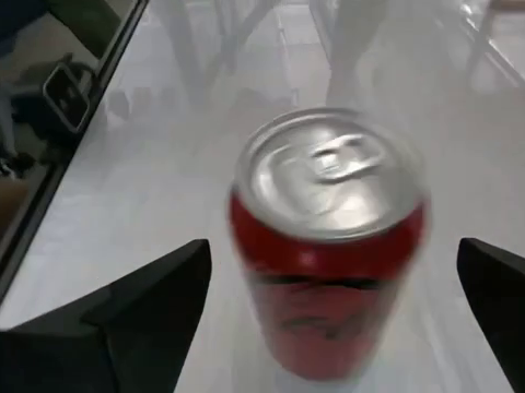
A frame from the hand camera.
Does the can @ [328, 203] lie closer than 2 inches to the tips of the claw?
yes

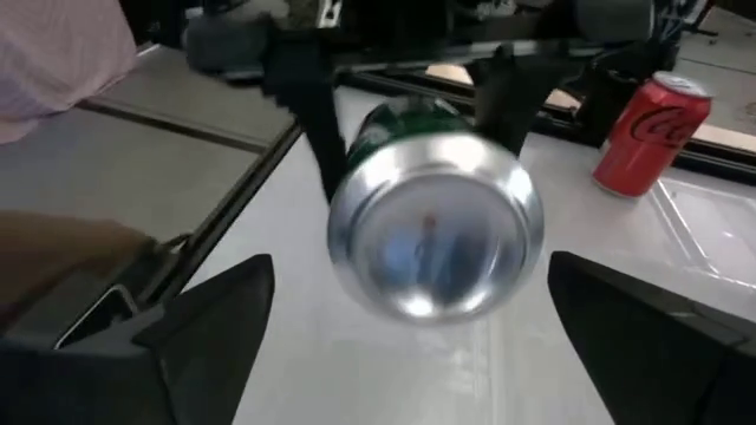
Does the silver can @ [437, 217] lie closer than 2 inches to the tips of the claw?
yes

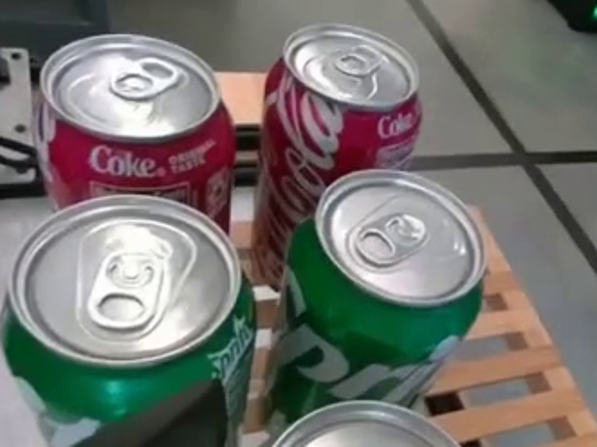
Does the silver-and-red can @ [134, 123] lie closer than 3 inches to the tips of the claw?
no

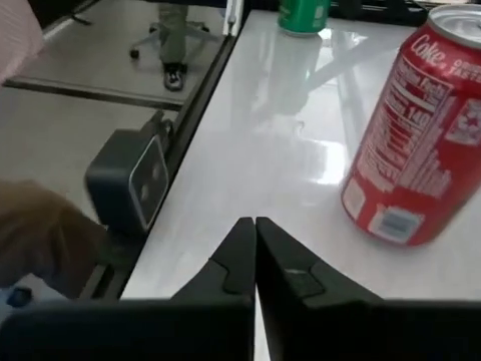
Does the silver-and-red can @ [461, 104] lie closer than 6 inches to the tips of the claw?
yes

